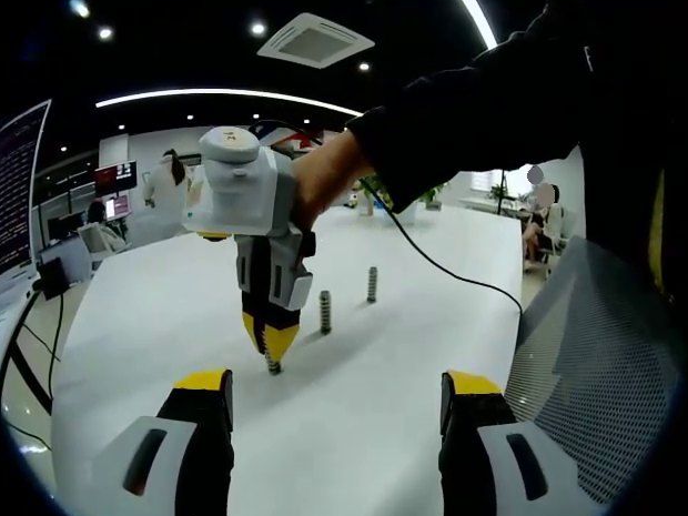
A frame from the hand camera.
Prompt: Is the spot at pixel x=342, y=382 out past 5in from the camera? Answer in JSON.
Response: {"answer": true}

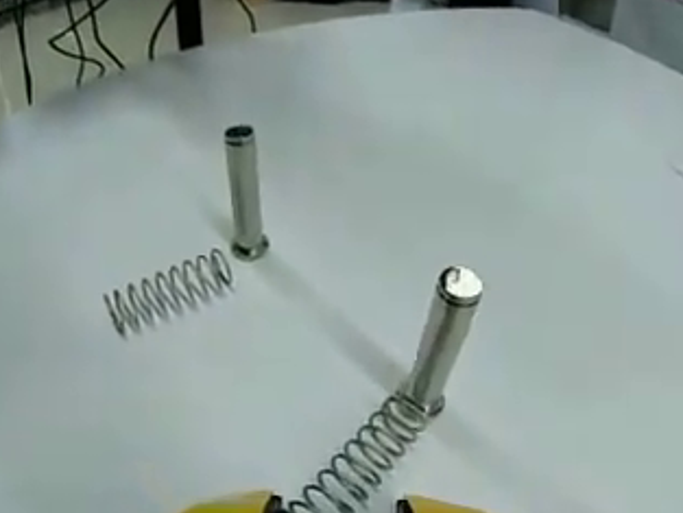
Prompt: Is the spot at pixel x=297, y=118 out past 19in from the camera? Answer in JSON.
Response: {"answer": false}

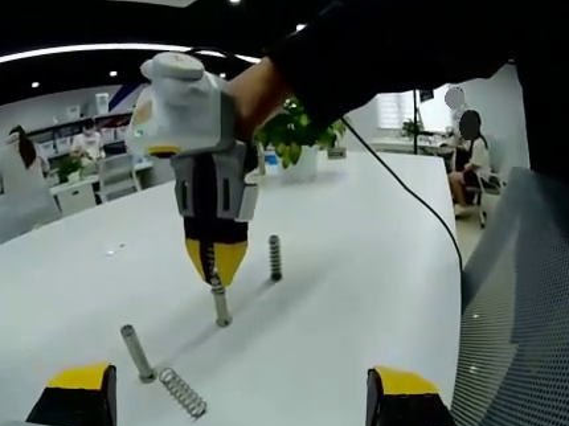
Prompt: Is the loose spring at pixel x=181, y=392 out past 4in from the camera? Answer in JSON.
Response: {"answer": true}

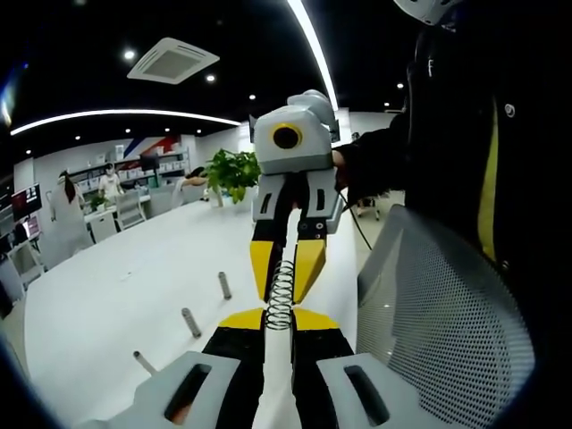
Prompt: Is the spot at pixel x=385, y=298 out past 4.4in from the camera? Answer in JSON.
Response: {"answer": true}

